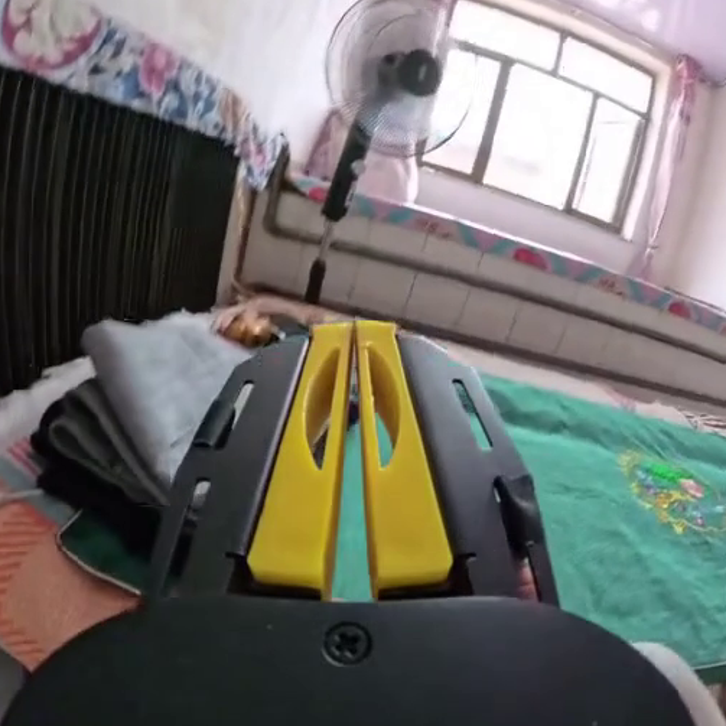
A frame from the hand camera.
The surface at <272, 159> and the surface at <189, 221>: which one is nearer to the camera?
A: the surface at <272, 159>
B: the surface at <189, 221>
B
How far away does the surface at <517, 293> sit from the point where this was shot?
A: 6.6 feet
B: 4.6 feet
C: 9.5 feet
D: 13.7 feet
A
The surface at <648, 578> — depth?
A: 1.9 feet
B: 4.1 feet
A
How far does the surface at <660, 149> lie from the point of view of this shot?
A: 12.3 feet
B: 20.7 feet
A
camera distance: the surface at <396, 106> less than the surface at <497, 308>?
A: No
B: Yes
B
